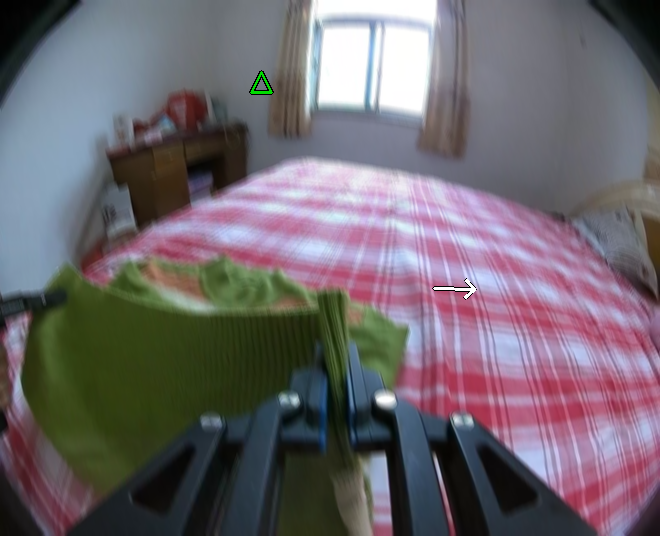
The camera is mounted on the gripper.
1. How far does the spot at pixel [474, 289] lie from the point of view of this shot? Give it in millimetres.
376 mm
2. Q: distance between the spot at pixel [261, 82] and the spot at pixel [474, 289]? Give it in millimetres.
2339 mm
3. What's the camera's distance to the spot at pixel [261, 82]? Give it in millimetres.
1636 mm
